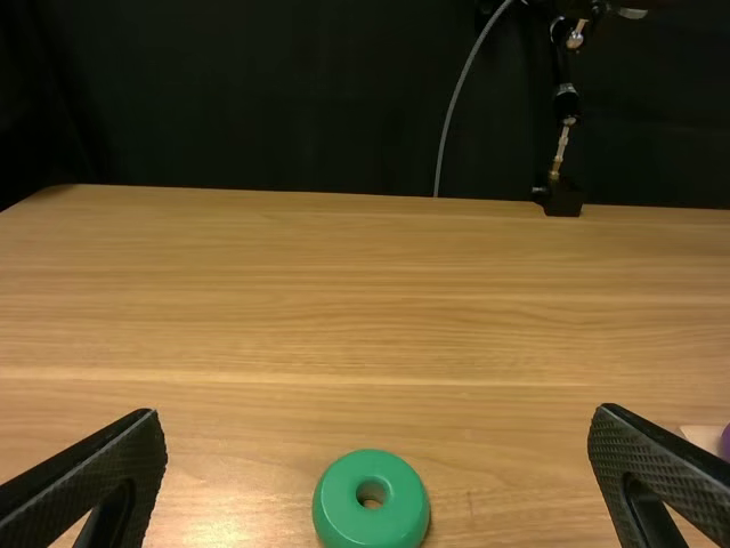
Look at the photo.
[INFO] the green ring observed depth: 20cm.
